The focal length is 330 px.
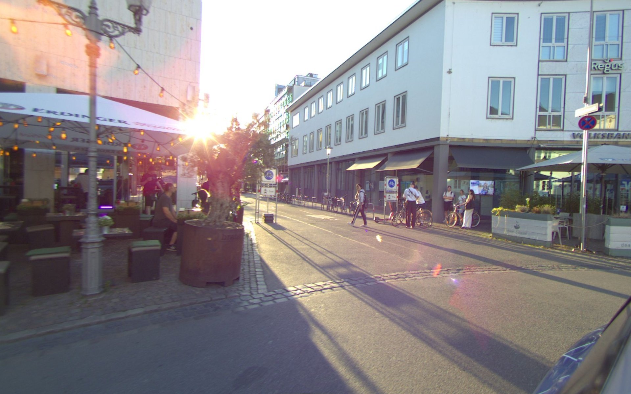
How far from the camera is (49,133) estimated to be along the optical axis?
258 inches

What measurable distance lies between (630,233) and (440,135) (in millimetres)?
8700

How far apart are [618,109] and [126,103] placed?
2047 cm

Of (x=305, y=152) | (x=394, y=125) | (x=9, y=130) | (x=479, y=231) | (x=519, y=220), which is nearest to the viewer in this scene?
(x=9, y=130)

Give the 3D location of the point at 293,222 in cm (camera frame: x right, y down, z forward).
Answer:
(-73, 115, 1317)

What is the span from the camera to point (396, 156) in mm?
19853

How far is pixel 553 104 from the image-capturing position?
1602cm

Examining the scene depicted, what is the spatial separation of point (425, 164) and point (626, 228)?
11.2 metres

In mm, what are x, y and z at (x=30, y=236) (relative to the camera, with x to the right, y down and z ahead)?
(-5279, 777, 6136)

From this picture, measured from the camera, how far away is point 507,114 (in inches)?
639

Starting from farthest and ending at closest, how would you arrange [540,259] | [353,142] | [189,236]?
1. [353,142]
2. [540,259]
3. [189,236]

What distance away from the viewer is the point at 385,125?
69.0 feet

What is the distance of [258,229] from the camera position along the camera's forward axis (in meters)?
10.8

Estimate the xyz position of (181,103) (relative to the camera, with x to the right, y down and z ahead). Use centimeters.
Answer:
(-195, -130, 491)

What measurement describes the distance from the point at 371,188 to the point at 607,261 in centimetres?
3915

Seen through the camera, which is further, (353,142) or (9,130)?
(353,142)

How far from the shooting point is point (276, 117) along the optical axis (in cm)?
546

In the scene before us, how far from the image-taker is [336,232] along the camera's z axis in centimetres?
1070

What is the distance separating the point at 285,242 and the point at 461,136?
39.0ft

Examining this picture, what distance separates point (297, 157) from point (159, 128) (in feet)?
113

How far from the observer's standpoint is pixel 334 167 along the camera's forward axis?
29069 millimetres

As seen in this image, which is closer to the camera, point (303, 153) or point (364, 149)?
point (364, 149)

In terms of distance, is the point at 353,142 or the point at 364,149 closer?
the point at 364,149
